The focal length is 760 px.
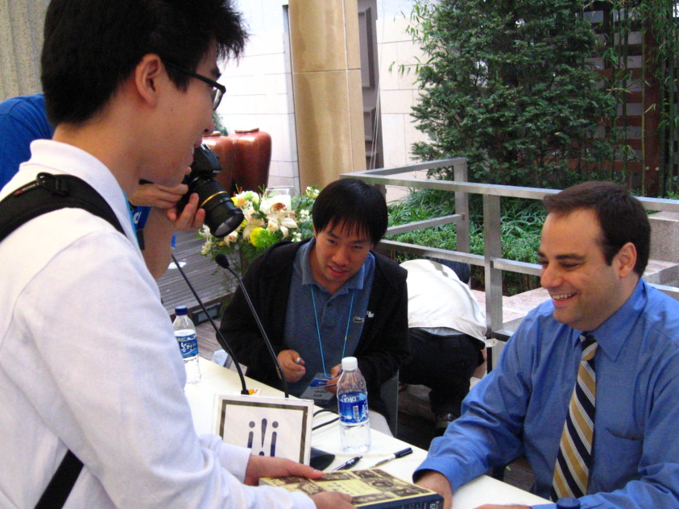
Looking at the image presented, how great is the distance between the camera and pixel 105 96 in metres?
0.81

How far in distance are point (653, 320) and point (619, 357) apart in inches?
3.8

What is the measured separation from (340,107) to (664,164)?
2.54m

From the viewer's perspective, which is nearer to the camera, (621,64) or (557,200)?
(557,200)

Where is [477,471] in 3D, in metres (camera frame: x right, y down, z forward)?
(0.27, 0.42, 1.47)

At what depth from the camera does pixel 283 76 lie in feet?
28.8

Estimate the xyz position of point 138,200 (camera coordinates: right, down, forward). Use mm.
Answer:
(-374, -99, 1424)

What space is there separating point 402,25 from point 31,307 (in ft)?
21.9

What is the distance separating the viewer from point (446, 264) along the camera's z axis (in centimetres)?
375

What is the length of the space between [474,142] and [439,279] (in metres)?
3.14

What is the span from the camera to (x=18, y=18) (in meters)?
3.68

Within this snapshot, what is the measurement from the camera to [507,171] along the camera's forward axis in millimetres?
6008

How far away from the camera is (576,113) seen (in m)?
5.77

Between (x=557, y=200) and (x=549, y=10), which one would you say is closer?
(x=557, y=200)

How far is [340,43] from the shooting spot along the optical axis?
17.2ft

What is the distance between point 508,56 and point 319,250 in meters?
4.12

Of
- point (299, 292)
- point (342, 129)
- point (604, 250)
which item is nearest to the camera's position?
point (604, 250)

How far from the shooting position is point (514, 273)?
207 inches

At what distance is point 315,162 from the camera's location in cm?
548

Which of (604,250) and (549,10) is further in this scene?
(549,10)

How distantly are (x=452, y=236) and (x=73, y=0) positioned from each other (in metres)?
5.17

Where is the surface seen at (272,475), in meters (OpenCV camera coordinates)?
(-0.10, 0.34, 1.17)

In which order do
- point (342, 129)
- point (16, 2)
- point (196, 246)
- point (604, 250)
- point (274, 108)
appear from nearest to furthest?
point (604, 250) < point (16, 2) < point (196, 246) < point (342, 129) < point (274, 108)
